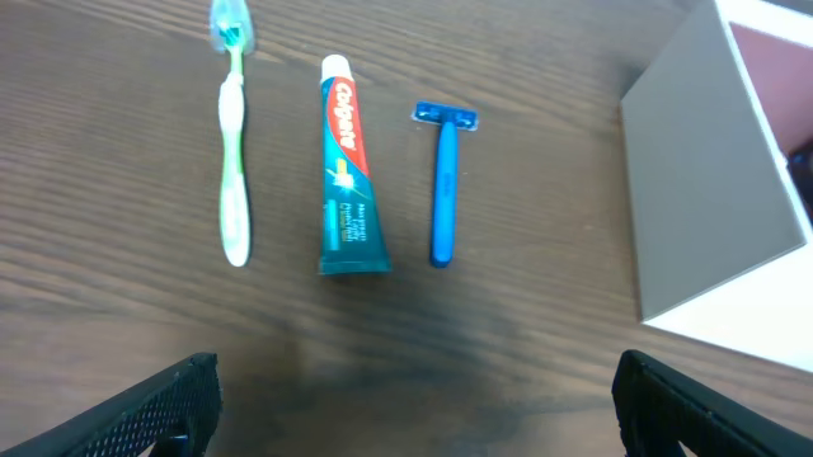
Is the gripper's horizontal pixel coordinate smaller or larger than the green toothbrush near 234,151's, when x is measured from the left edge of the camera image? Format: JSON
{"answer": "larger"}
Would you need to add to the green toothbrush near 234,151's x-coordinate to reach the centre's x? Format: JSON
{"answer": "yes"}
